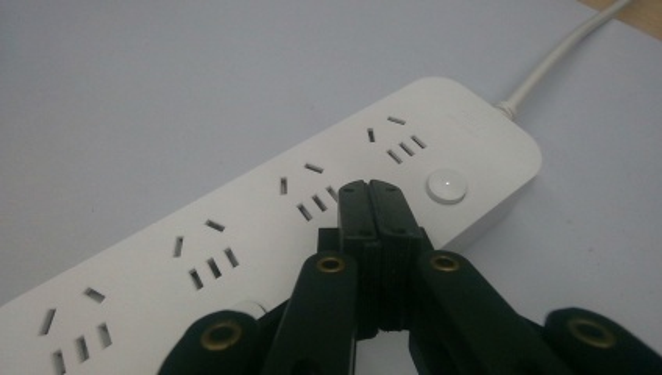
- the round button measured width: 1.5cm.
